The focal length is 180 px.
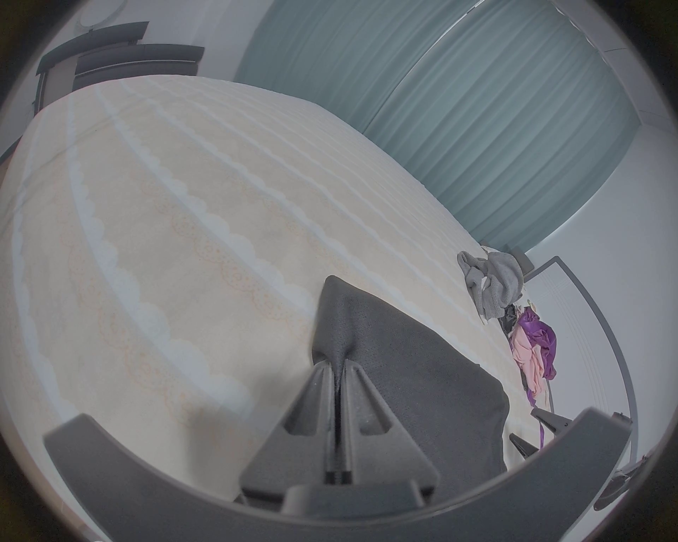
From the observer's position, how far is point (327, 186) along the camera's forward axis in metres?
0.252

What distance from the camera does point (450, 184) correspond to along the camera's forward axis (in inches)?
46.91

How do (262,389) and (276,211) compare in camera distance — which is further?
(276,211)

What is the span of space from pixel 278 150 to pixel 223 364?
0.288 m

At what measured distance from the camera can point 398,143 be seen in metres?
1.180

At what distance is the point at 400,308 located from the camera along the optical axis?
0.187 m

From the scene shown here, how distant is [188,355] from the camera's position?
0.239 feet

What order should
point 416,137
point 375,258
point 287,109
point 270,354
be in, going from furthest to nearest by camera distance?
point 416,137 → point 287,109 → point 375,258 → point 270,354

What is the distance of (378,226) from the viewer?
268 millimetres

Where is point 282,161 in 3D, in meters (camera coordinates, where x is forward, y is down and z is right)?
(0.228, -0.156, -0.079)

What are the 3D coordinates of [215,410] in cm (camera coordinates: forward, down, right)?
(6.5, 6.8, -6.0)

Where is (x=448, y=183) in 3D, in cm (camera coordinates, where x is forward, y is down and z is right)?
(119.5, -67.8, 84.8)

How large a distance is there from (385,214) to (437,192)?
1299 mm

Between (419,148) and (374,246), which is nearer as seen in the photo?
(374,246)

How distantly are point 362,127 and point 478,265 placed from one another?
137.2cm

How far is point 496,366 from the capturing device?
0.253 m

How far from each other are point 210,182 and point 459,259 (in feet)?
1.762

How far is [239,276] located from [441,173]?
1.555 metres

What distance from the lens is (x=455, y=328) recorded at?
0.231m

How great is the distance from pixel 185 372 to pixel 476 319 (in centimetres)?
41.8

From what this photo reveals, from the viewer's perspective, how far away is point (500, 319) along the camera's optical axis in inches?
15.74

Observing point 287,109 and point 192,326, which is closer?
point 192,326

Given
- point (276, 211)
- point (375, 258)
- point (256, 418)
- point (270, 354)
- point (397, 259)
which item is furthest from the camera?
point (397, 259)
